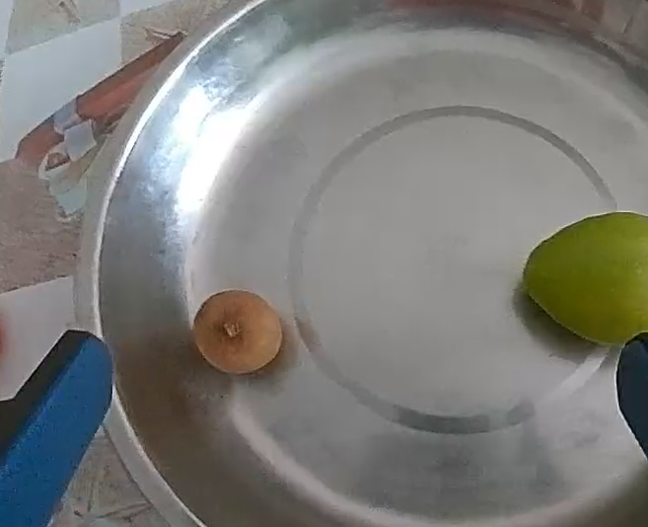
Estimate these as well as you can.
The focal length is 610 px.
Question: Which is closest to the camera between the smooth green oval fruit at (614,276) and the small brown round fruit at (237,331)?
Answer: The smooth green oval fruit

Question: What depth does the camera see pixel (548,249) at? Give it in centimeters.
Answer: 16.8 centimeters

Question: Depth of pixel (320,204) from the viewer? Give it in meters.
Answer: 0.208 meters

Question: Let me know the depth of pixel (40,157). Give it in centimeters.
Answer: 23.6 centimeters

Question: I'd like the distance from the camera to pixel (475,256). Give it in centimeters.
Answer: 19.3 centimeters

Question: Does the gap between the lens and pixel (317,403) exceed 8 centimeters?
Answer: Yes

